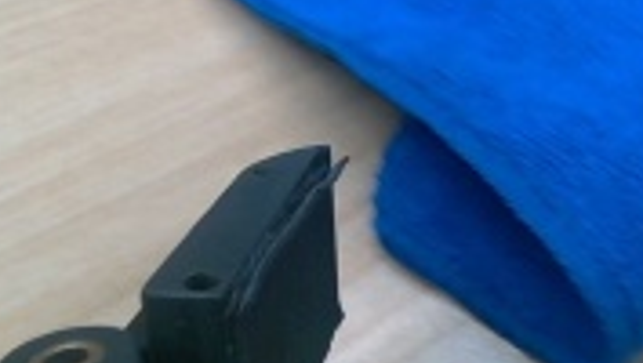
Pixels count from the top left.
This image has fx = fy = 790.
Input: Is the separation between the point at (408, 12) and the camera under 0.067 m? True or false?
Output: false
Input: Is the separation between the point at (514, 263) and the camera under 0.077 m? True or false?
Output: false
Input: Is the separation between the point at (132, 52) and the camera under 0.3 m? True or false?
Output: true
